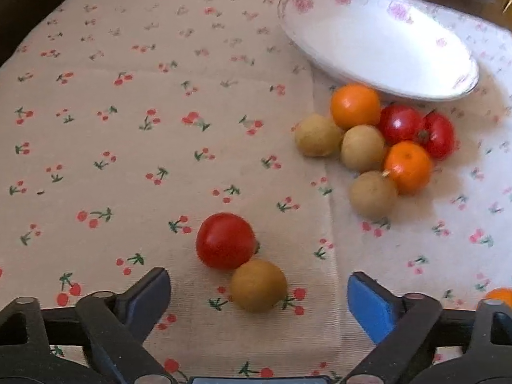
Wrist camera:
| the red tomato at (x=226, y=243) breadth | 2.8 centimeters |
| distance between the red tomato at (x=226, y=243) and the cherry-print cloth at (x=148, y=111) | 11.7 centimeters |
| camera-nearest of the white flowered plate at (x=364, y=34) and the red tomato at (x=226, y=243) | the red tomato |
